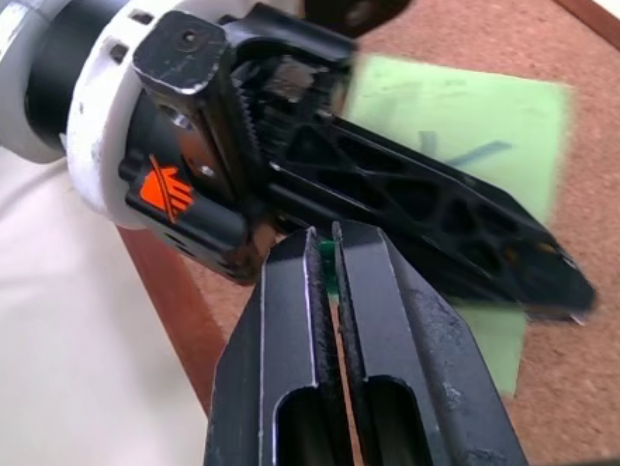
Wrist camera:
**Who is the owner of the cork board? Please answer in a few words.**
The photo cannot tell this.

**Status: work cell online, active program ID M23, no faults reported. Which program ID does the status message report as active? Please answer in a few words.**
Program ID M23

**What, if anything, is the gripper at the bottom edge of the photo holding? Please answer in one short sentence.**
It is holding a small green object between its fingertips.

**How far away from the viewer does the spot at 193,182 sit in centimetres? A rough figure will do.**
11 centimetres

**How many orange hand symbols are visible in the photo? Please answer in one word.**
One

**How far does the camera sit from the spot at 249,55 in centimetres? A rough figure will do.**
12 centimetres

